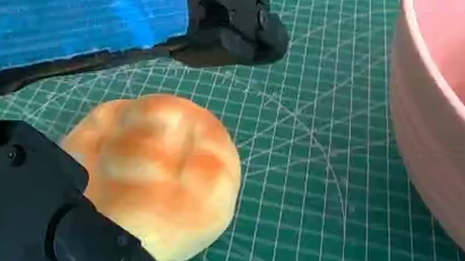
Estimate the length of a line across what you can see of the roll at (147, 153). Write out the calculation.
Actual span ~ 7.6 cm
Endpoints: (99, 105), (224, 230)
Span in the image = sqrt((224 - 99)**2 + (230 - 105)**2) = 177 px
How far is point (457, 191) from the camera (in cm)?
12.8
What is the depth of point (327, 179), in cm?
21.3
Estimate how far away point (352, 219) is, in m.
0.199
